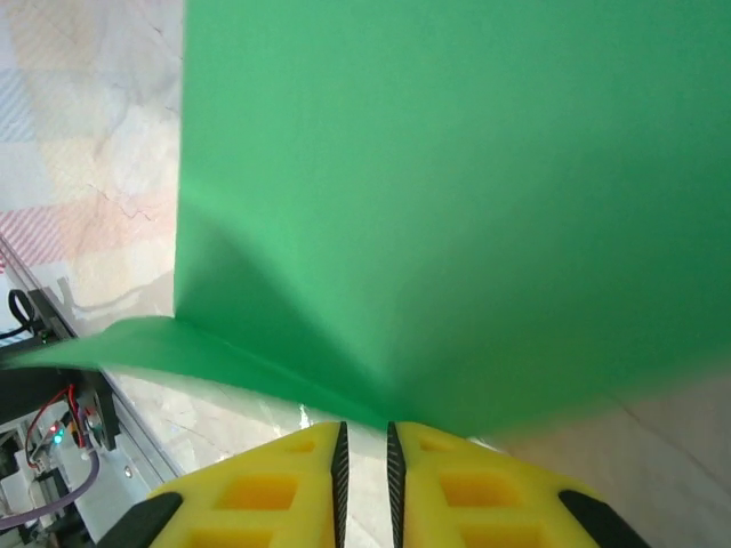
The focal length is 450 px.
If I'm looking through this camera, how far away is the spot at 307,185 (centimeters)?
10.5

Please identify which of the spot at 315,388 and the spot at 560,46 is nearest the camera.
spot at 560,46

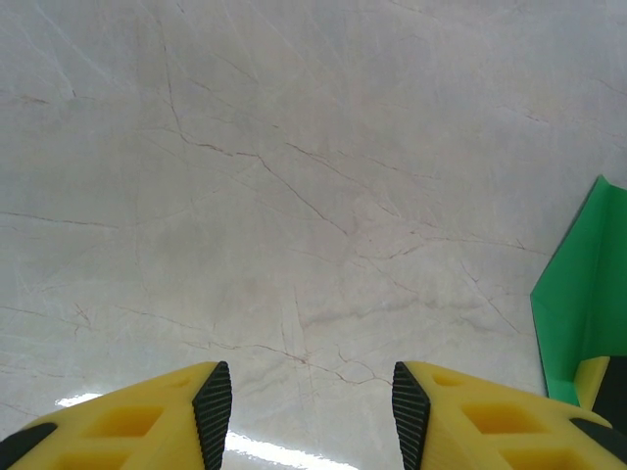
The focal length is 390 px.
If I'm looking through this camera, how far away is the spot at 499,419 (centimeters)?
7.0

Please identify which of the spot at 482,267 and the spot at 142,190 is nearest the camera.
spot at 142,190

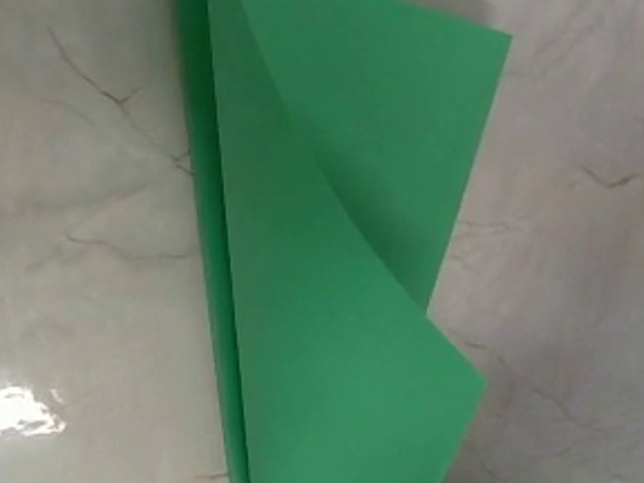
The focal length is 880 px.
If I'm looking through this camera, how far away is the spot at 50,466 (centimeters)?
14.6

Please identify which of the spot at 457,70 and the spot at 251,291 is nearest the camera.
spot at 251,291

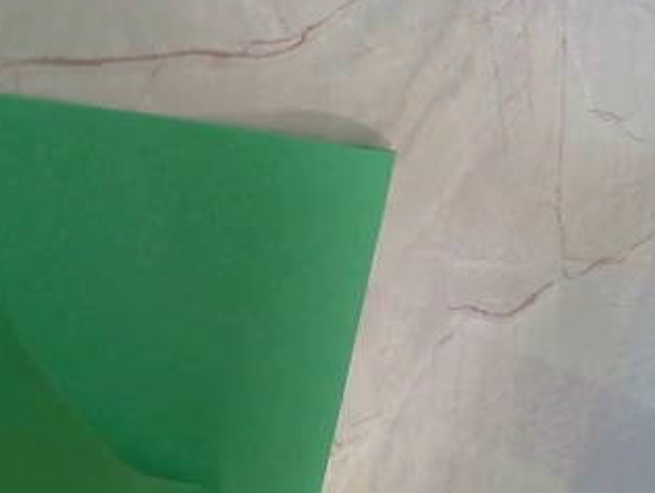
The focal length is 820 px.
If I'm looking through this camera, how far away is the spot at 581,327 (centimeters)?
16.1

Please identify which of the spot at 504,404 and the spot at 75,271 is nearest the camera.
spot at 75,271

